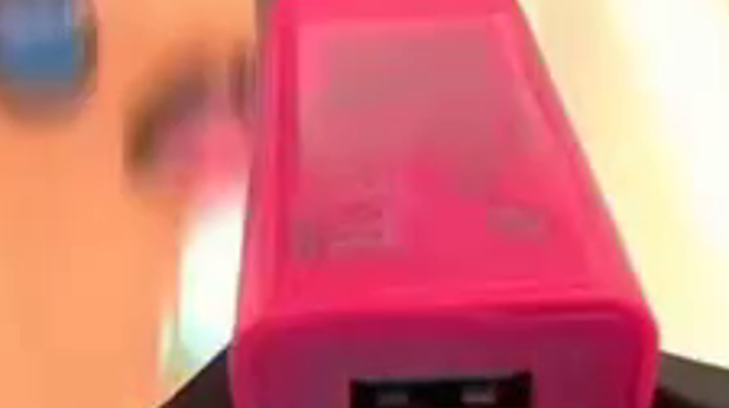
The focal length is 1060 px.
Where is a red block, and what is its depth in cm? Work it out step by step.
Pixel: (435, 354)
Opposite edges: (228, 358), (655, 348)
Apparent size = √((655 − 228)² + (358 − 348)²) = 427 px
Real size ≈ 2.9 cm
Distance = focal length × real size / apparent size = 1060 × 2.9 / 427 = 7.2 cm
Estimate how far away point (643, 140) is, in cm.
46.2
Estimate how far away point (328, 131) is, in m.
0.09
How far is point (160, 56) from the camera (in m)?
0.42
